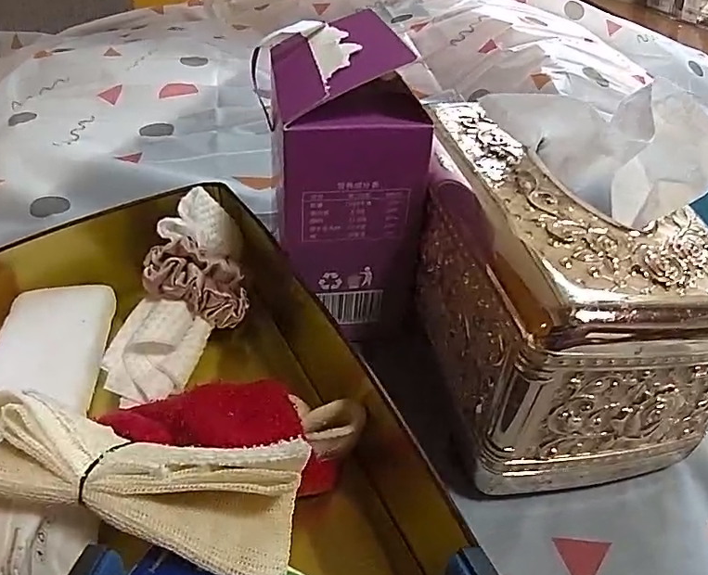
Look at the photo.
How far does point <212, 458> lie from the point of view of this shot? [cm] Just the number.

15.1

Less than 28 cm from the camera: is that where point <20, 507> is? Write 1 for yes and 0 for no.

1

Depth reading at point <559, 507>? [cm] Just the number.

21.5

